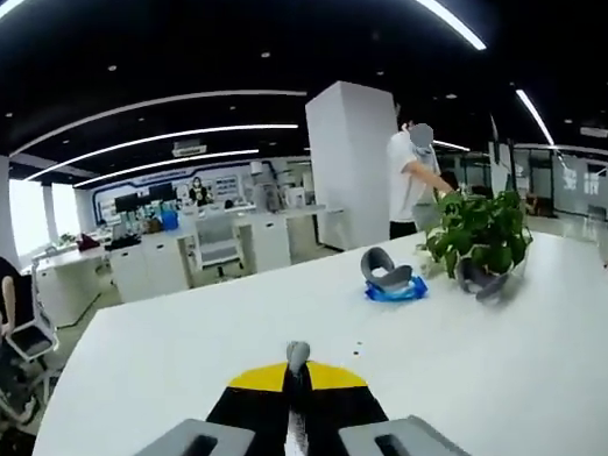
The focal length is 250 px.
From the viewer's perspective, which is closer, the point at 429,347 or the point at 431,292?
the point at 429,347

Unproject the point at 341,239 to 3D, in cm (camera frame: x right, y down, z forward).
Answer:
(55.9, 16.1, 363.6)

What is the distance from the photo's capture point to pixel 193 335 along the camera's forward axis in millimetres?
529

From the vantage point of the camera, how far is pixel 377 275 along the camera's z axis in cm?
76.2

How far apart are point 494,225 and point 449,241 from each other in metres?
0.157

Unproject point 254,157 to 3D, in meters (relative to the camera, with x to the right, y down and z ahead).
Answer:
(-1.228, -1.768, 5.914)

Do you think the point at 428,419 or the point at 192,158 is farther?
the point at 192,158

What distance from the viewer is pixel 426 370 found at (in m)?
0.341

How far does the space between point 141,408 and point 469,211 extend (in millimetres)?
929

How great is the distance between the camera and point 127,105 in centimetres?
279.5

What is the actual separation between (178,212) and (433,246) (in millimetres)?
3176

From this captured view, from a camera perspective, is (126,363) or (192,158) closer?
(126,363)

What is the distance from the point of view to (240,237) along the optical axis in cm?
273.3

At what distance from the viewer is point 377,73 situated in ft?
9.982

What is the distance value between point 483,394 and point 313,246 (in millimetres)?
4066

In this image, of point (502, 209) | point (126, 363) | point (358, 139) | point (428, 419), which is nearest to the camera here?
point (428, 419)

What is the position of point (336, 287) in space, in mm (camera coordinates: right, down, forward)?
(101, 189, 760)

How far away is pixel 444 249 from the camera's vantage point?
0.667 meters

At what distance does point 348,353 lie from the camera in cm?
43.4

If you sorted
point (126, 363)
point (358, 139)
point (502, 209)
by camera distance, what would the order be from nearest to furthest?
point (126, 363) < point (502, 209) < point (358, 139)

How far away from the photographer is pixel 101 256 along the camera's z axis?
192.3 cm

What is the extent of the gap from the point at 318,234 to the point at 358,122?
2.018 meters

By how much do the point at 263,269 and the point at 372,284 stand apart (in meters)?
2.188
